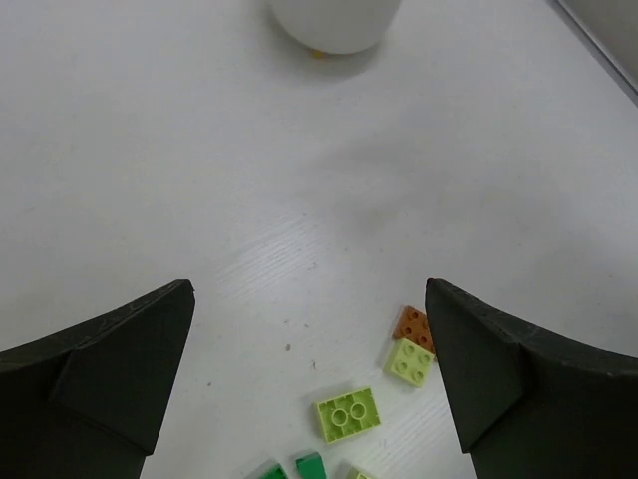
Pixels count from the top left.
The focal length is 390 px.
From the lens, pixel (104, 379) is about 9.1 centimetres away.
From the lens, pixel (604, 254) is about 43.5 centimetres away.
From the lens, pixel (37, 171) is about 34.2 centimetres away.
